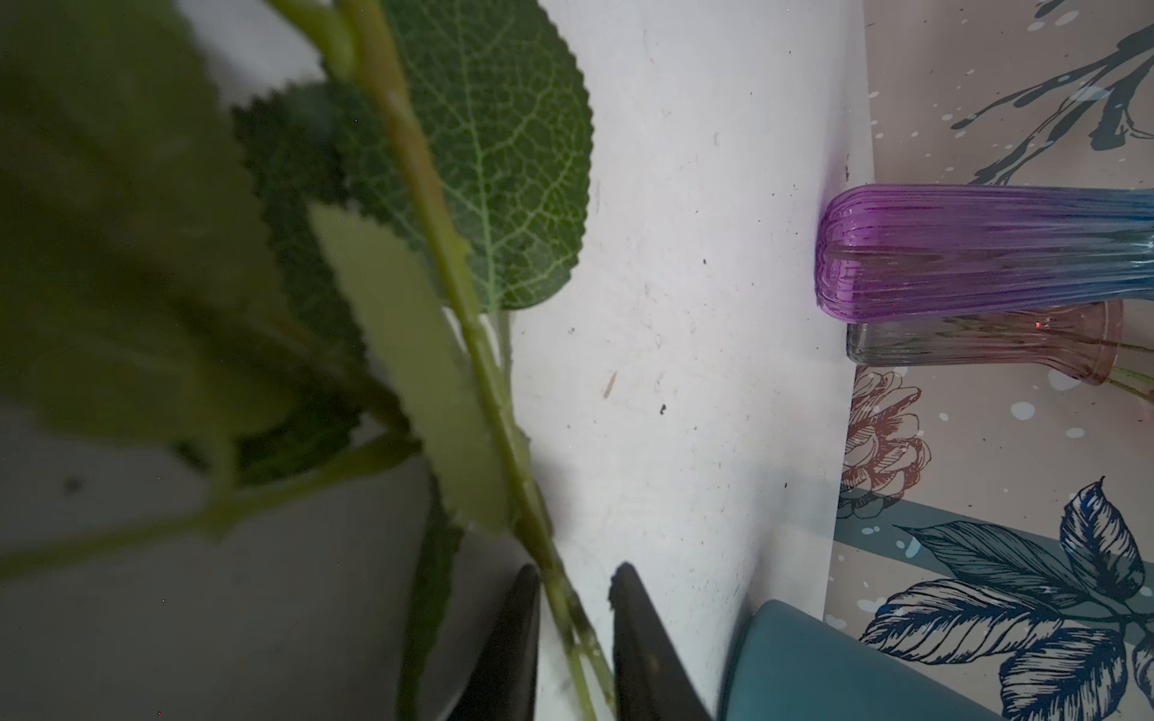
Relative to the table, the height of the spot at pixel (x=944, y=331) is 3.7in.
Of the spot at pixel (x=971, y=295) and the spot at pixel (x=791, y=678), the spot at pixel (x=791, y=678) is lower.
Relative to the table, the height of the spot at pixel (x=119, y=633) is 0.0in.
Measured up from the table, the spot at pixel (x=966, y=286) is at 3.6in.
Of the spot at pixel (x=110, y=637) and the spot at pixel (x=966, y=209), the spot at pixel (x=110, y=637) is lower.
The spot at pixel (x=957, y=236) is 3.3in above the table.
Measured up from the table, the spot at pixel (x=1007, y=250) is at 4.2in.
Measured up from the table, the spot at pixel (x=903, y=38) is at 1.1in.
